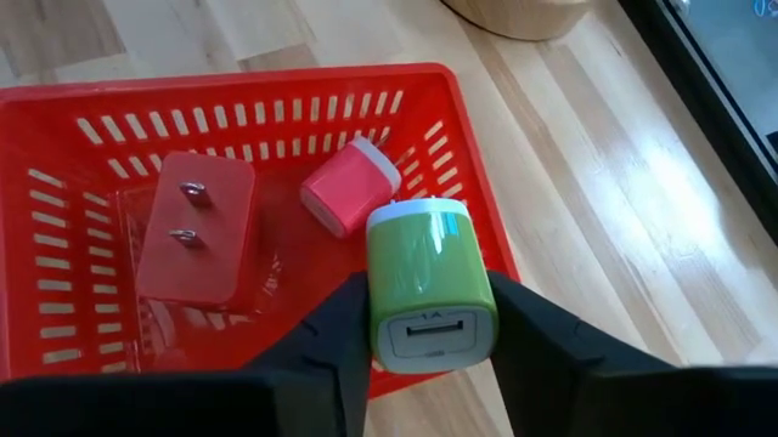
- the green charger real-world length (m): 0.04
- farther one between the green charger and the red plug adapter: red plug adapter
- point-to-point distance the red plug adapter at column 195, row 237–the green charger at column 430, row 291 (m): 0.08
